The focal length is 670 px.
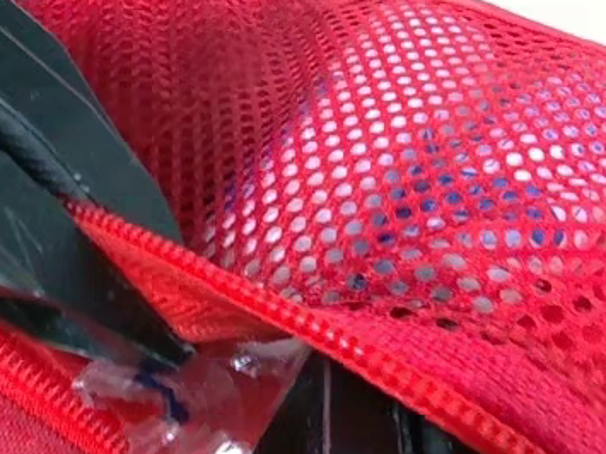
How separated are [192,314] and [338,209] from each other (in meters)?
0.030

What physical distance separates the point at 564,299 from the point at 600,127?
0.048 meters

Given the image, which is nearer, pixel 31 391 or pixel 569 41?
pixel 31 391

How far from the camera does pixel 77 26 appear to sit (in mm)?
134

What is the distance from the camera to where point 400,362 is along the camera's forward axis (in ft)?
0.204

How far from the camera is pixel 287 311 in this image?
7.0 centimetres

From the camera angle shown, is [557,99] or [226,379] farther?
[557,99]

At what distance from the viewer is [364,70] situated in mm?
131

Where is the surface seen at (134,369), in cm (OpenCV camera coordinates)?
(-2.4, 2.0, 9.3)

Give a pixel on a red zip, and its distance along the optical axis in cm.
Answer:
(531,453), 5.7 cm

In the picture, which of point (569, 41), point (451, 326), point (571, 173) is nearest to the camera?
point (451, 326)

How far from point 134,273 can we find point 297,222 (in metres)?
0.028

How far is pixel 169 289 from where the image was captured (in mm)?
83

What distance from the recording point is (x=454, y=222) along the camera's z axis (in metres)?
0.099

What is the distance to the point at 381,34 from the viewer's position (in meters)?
0.141

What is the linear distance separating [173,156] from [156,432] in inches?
1.83

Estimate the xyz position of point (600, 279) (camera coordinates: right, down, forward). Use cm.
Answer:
(4.3, 0.8, 9.5)

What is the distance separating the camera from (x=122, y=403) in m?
0.097
